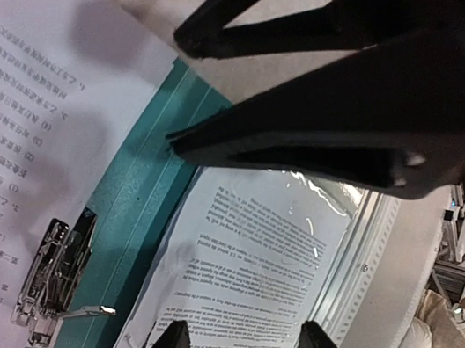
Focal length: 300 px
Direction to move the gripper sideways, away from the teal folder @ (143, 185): right.
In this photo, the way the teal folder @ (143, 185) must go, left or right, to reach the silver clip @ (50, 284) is left.
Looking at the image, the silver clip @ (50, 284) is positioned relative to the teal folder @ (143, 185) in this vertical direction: down.
